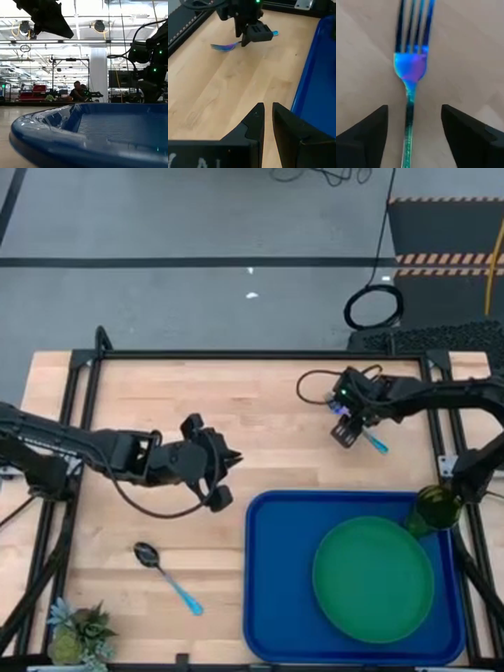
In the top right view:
The slim iridescent metal fork at column 411, row 70 is located 2.9 cm from the end effector's fingertips.
